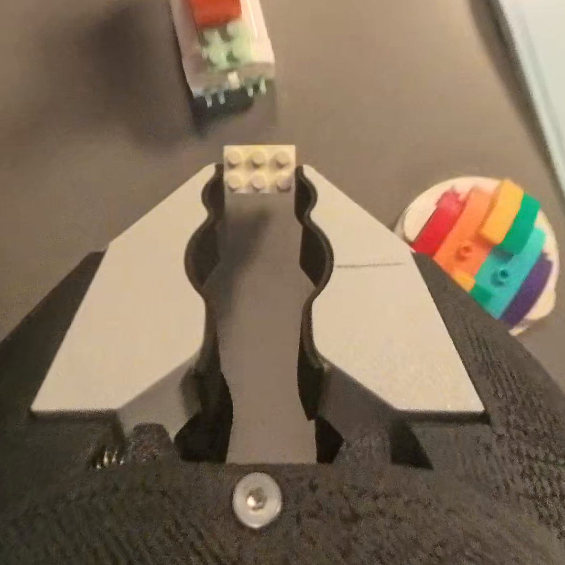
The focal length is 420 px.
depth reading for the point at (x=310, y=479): 5.8 cm
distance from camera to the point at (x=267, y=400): 17.4 cm
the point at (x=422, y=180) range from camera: 16.5 cm
